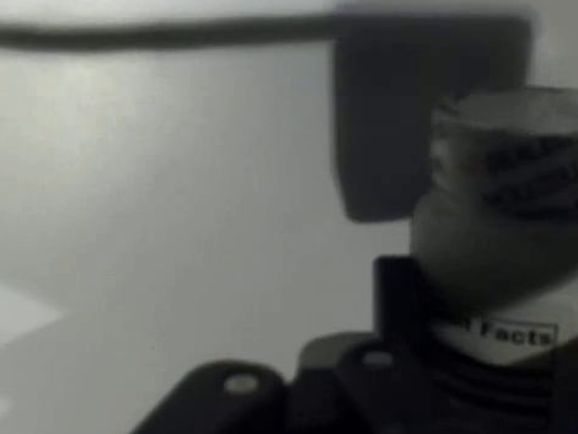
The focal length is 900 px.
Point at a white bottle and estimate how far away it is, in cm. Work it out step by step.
Location: (533, 231)
Opposite edges: (536, 87), (536, 366)
Apparent size = 366 − 87 = 279 px
Real size ≈ 4.8 cm
Distance = focal length × real size ÷ apparent size = 900 × 4.8 ÷ 279 = 15.5 cm
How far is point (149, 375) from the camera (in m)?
0.209
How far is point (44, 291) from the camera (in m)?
0.201
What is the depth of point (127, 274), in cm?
20.0
